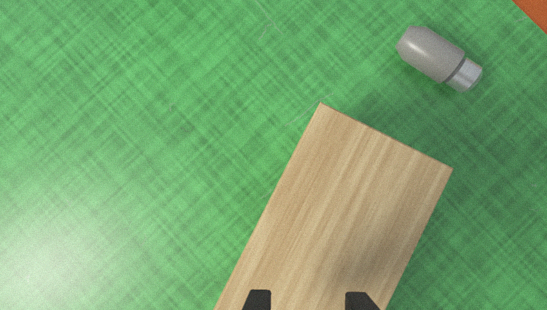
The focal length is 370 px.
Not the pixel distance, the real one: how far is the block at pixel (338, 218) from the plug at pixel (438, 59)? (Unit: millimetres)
107 millimeters
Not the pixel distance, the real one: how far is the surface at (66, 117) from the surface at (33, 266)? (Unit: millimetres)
81 millimeters
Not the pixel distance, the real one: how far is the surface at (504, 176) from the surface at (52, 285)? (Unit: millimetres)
246 millimeters
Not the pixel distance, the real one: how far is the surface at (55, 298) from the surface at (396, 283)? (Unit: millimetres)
175 millimeters
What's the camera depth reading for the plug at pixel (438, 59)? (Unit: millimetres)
184 millimeters
